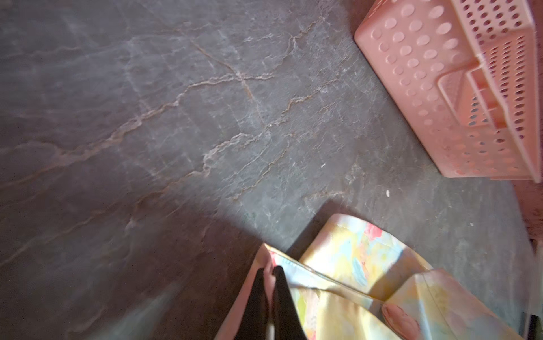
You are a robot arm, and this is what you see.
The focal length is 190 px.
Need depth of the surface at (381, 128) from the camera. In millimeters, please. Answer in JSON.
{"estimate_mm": 222}
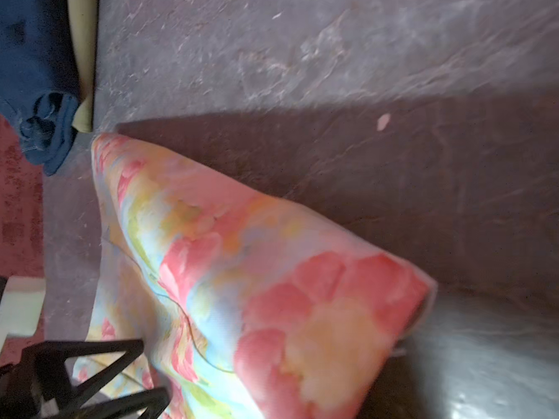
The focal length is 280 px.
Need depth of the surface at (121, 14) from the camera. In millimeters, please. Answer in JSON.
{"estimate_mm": 328}
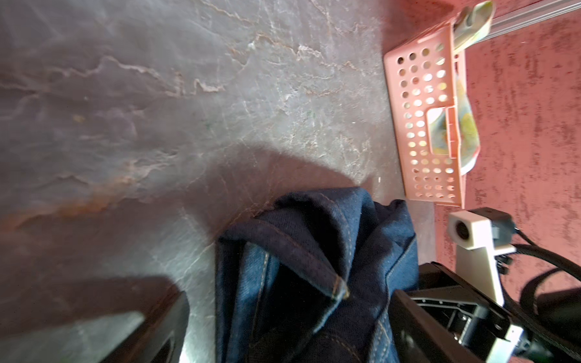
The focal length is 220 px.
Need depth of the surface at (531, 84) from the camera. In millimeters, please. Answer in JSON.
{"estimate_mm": 543}
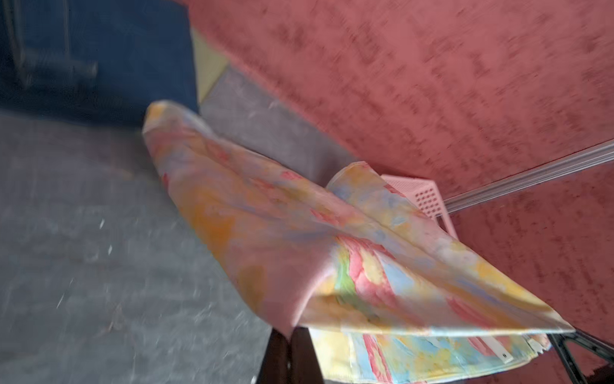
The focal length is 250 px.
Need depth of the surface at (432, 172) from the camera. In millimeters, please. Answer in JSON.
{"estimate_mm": 816}
